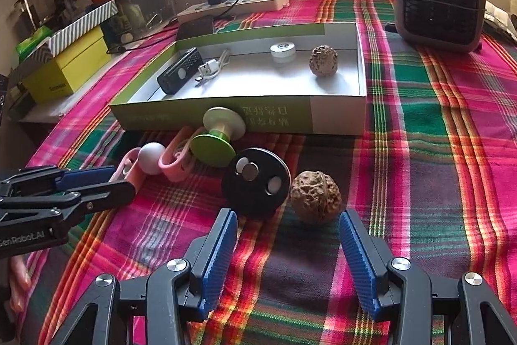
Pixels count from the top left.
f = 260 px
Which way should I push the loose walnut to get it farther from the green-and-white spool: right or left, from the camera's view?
right
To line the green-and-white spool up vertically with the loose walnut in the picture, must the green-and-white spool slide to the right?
yes
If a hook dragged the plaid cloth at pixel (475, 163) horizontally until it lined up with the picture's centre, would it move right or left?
left
